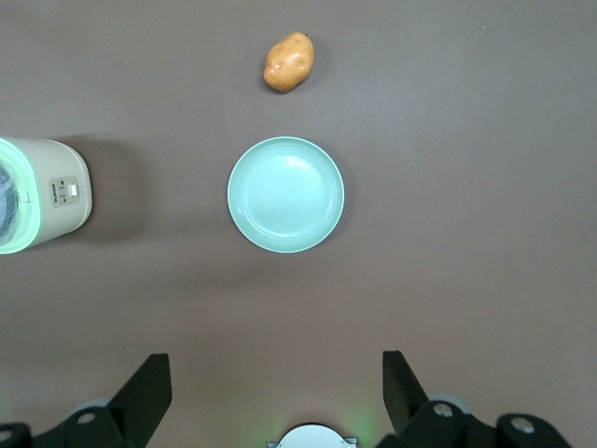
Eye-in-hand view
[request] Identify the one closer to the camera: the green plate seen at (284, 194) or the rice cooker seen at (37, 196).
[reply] The rice cooker.
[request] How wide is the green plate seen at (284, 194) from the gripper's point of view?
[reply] ~200 mm.
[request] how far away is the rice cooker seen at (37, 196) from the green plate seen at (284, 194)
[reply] ~358 mm.
